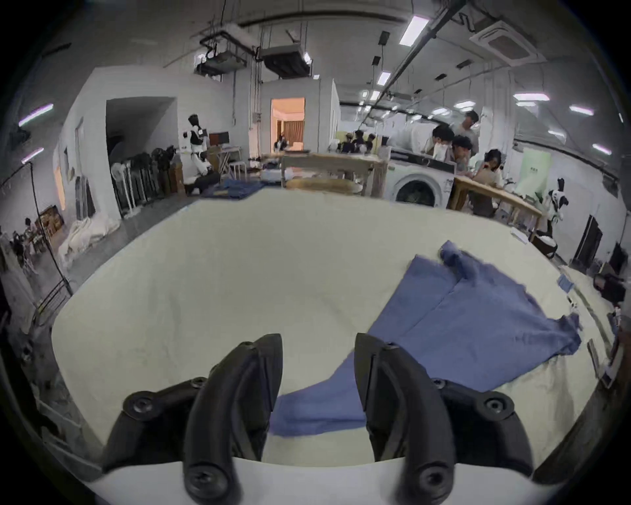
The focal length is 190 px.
Of point (220, 137) and point (419, 198), the shallower in depth is point (419, 198).
Compared with point (353, 394), point (450, 241) is farther from the lens by 28 cm.
Of point (274, 255) and point (194, 353), the one with the larger depth is point (274, 255).
Point (265, 114) has a depth from the camera of 483 cm.
A straight line from point (194, 353) to point (220, 137) would be 556 cm long.
